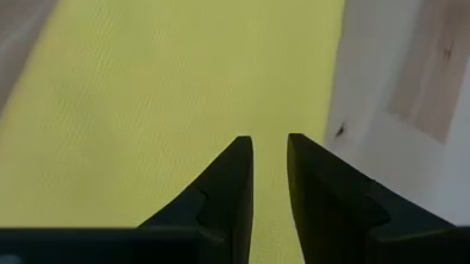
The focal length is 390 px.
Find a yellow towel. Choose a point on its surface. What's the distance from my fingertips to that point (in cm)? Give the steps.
Where the fingertips would meet: pixel (267, 152), depth ~ 11.0 cm
Yellow towel: pixel (182, 62), depth ~ 18.9 cm
Forward = object depth - fingertip depth = 18.9 - 11.0 = 7.9 cm
Right of the fingertips ~ -3.4 cm
Down from the fingertips ~ -3.0 cm
Straight-line distance = sqrt(forward**2 + right**2 + down**2) = sqrt(7.9**2 + (-3.4)**2 + (-3.0)**2) = 9.1 cm
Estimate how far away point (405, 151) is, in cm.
20.3
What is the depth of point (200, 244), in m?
0.034
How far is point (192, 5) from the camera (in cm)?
20.1
